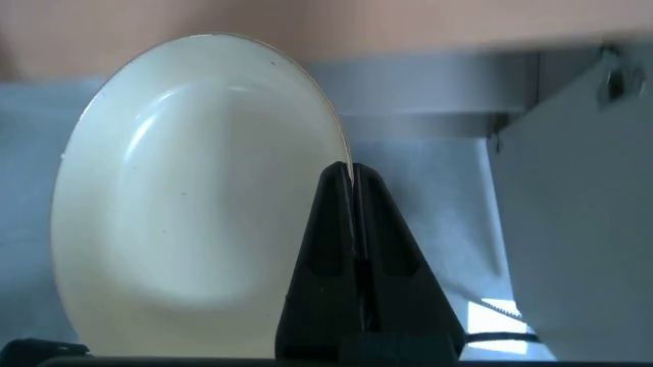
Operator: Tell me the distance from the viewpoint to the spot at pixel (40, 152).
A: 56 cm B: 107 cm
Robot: A
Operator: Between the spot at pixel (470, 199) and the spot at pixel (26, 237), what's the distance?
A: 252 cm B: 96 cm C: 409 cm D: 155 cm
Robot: B
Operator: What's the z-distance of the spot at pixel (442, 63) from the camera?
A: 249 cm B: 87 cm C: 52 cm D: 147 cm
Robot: C
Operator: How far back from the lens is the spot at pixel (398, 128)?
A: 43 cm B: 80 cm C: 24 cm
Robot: B
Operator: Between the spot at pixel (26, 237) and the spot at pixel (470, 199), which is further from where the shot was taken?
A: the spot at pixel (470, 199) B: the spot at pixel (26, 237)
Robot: A
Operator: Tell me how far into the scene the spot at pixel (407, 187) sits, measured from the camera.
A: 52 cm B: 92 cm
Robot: B
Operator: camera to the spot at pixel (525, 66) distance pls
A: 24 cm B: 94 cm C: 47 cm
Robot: C
